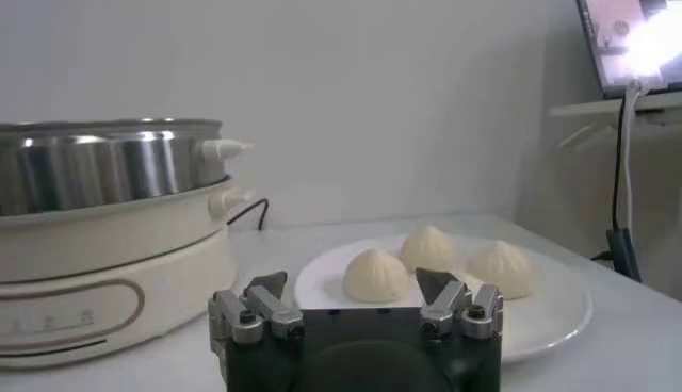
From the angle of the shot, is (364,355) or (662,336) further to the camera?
(662,336)

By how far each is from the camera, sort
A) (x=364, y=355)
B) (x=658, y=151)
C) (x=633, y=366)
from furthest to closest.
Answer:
(x=658, y=151), (x=633, y=366), (x=364, y=355)

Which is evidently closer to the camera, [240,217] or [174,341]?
[174,341]

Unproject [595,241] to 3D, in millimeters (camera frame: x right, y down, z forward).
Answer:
(613, 94, 847)

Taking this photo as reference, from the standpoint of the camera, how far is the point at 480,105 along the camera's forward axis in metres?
0.756

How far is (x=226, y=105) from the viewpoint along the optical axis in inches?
27.33

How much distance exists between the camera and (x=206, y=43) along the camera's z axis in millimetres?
667

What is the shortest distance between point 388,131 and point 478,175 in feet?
0.756

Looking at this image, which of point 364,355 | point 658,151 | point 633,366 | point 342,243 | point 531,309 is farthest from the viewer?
point 658,151

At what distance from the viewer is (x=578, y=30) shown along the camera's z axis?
0.759 m

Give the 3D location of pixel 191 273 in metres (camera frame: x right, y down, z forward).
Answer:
(-0.163, 0.075, 0.373)

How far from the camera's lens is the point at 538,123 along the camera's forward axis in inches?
30.74

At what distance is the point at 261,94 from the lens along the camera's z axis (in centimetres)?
69.6

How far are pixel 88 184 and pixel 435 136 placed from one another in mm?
631

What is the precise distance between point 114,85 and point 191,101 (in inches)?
5.69

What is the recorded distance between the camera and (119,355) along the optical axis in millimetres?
340

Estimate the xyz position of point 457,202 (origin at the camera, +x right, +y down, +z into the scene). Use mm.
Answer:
(256, 1, 789)

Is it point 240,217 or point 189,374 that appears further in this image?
point 240,217

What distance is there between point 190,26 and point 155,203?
1.570ft

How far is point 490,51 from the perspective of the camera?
738mm

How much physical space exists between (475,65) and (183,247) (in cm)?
67.2

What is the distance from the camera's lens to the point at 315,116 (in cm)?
71.6

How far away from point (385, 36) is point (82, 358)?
0.693m
